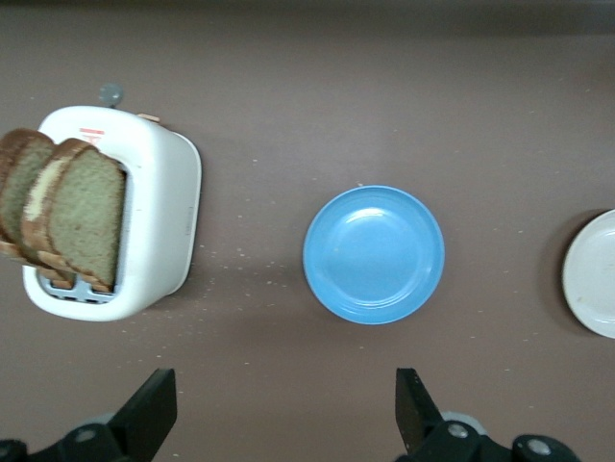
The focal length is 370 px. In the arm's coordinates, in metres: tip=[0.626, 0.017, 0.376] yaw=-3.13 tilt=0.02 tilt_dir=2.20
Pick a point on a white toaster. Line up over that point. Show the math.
White toaster: pixel (163, 206)
Going straight down, the gripper lands at: (300, 249)
Offset right in the picture: about -0.144 m
Offset up in the picture: about 0.070 m
Picture right, in the arm's axes = (cos(yaw), sin(yaw)) = (cos(-3.13), sin(-3.13)) = (-1.000, -0.012)
Picture up, in the arm's axes = (-sin(yaw), cos(yaw)) = (0.012, -1.000)
Move = offset right * picture right + offset up * picture up = -0.144 * (-1.000, -0.012) + 0.070 * (0.012, -1.000) = (0.145, -0.068) m
Target = tip + move = (0.626, 0.017) + (0.145, -0.068) = (0.771, -0.051) m
Length of the move = sqrt(0.145^2 + (-0.068)^2) = 0.160 m
Lined up before moving (within 0.02 m)? 0.160 >= 0.02, so no
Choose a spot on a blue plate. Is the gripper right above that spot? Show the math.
Blue plate: pixel (372, 255)
Going straight down, the gripper lands at: (300, 249)
Offset right in the picture: about 0.104 m
Offset up in the picture: about -0.009 m
Picture right, in the arm's axes = (cos(yaw), sin(yaw)) = (cos(-3.13), sin(-3.13)) = (-1.000, -0.012)
Picture up, in the arm's axes = (-sin(yaw), cos(yaw)) = (0.012, -1.000)
Move = offset right * picture right + offset up * picture up = 0.104 * (-1.000, -0.012) + (-0.009) * (0.012, -1.000) = (-0.104, 0.008) m
Target = tip + move = (0.626, 0.017) + (-0.104, 0.008) = (0.522, 0.025) m
Length of the move = sqrt((-0.104)^2 + 0.008^2) = 0.104 m
Lined up (within 0.02 m)? 0.104 >= 0.02, so no
